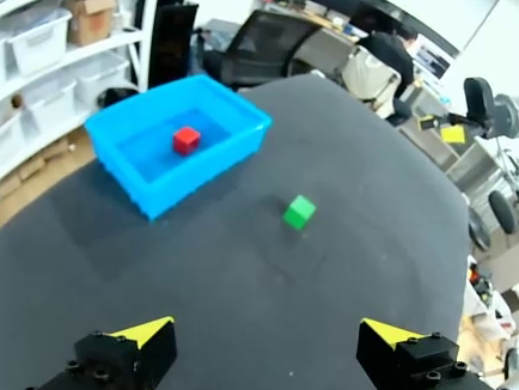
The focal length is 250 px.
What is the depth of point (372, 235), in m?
0.408
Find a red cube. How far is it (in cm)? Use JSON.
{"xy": [185, 139], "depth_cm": 34.0}
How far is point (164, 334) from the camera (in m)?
0.107
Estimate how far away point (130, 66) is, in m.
1.210
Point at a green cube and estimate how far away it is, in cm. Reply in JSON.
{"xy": [301, 208], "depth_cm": 34.4}
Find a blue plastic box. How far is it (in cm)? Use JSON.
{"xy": [132, 133], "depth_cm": 33.9}
